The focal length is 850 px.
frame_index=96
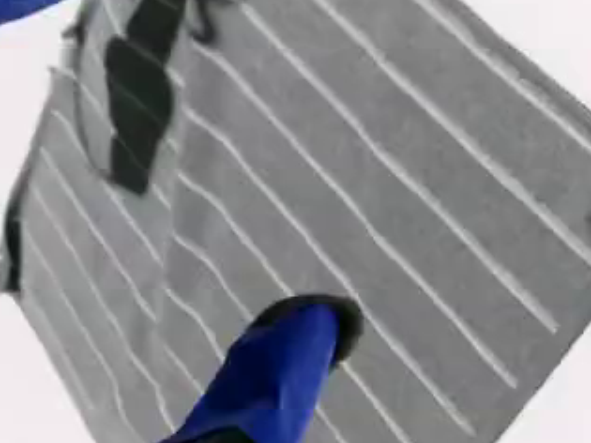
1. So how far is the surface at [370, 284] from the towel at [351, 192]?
About 36 mm.
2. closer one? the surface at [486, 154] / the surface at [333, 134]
The surface at [486, 154].
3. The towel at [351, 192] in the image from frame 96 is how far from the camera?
About 321 mm.
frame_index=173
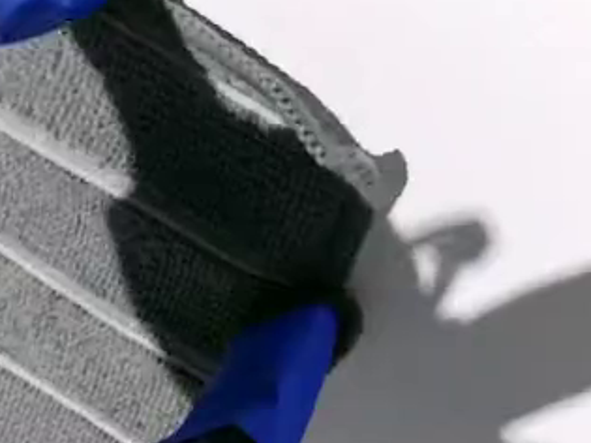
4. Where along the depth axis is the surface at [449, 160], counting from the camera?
About 142 mm.
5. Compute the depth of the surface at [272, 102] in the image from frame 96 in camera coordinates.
About 355 mm.
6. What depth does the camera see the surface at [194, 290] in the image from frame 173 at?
About 166 mm.
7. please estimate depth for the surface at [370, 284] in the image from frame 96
About 314 mm.
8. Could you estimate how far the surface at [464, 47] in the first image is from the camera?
About 277 mm.
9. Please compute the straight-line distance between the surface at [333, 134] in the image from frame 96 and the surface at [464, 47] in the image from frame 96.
About 70 mm.
